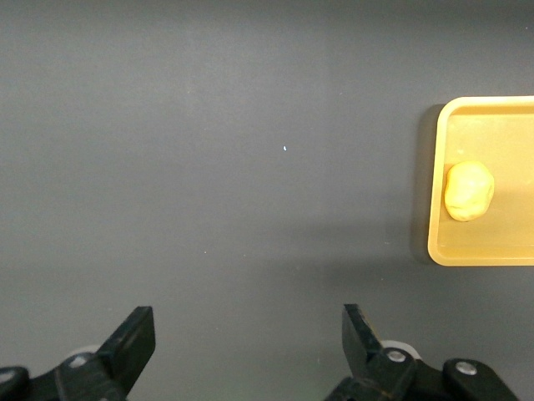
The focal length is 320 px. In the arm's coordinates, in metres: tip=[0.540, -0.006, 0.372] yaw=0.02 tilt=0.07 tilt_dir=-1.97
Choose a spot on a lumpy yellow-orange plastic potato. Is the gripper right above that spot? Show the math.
Lumpy yellow-orange plastic potato: at (470, 188)
Where the gripper would land: (270, 206)
Gap right in the picture ≈ 0.297 m
Gap up in the picture ≈ 0.031 m
Picture right, in the arm's axes = (cos(yaw), sin(yaw)) = (cos(0.02), sin(0.02)) = (1.000, 0.020)
Picture up, in the arm's axes = (-sin(yaw), cos(yaw)) = (-0.020, 1.000)
Move = gap right × picture right + gap up × picture up = 0.297 × (1.000, 0.020) + 0.031 × (-0.020, 1.000) = (0.296, 0.037) m
New position = tip + move = (0.540, -0.006) + (0.296, 0.037) = (0.836, 0.031) m
Distance to move = √(0.296² + 0.037²) = 0.298 m
Lined up (within 0.02 m)? 0.298 ≥ 0.02, so no
